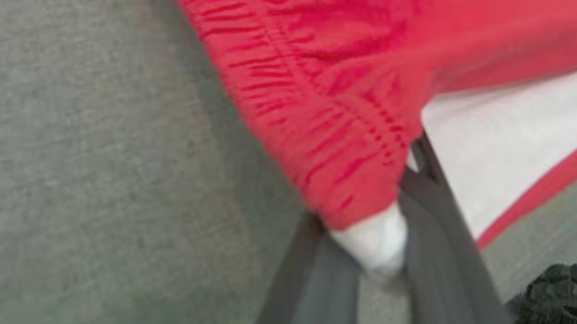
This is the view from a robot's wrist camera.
Estimate the distance between the camera and the spot at (325, 18). About 0.137 meters
How far does the spot at (24, 239) sit from the spot at (55, 208)? About 0.009 meters
what is distance of the spot at (155, 31) to the camera About 0.131 meters
Please report the distance between the lens and the spot at (55, 208). About 0.119 meters
Distance of the spot at (24, 239) from the lens? About 0.117 meters
Could you check if the spot at (10, 251) is closer to the camera than 0.05 meters? No
